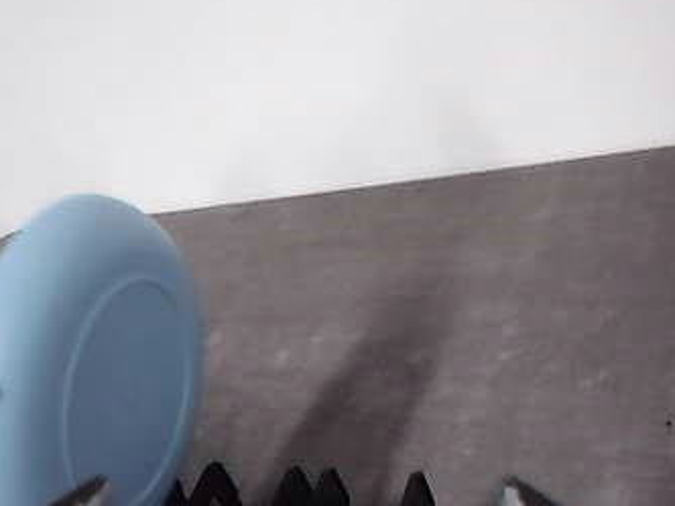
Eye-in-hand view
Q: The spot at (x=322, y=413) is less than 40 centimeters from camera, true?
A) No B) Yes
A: A) No
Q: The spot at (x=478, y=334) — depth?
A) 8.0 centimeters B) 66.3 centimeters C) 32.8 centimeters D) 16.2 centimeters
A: B) 66.3 centimeters
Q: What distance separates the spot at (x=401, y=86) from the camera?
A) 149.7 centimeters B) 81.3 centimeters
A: B) 81.3 centimeters
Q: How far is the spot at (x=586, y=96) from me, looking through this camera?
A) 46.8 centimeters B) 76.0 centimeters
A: B) 76.0 centimeters
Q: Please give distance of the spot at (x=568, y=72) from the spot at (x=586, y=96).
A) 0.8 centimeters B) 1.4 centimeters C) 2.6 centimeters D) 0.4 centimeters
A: C) 2.6 centimeters
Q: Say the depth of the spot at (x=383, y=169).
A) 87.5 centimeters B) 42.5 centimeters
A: A) 87.5 centimeters
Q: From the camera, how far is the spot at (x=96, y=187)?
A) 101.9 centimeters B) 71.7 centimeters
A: A) 101.9 centimeters
